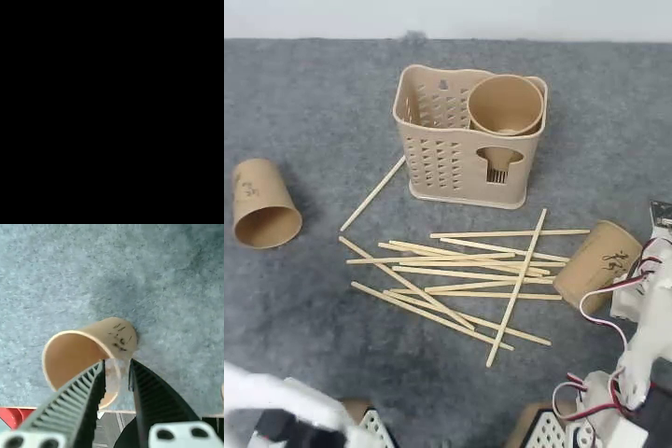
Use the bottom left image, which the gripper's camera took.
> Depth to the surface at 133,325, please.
The surface at 133,325 has a depth from the camera of 22.7 cm.
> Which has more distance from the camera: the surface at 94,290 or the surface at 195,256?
Comparing the surface at 195,256 with the surface at 94,290, the object at greater depth is the surface at 94,290.
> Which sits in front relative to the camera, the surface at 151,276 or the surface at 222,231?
For the surface at 151,276 versus the surface at 222,231, closer to the camera is the surface at 222,231.
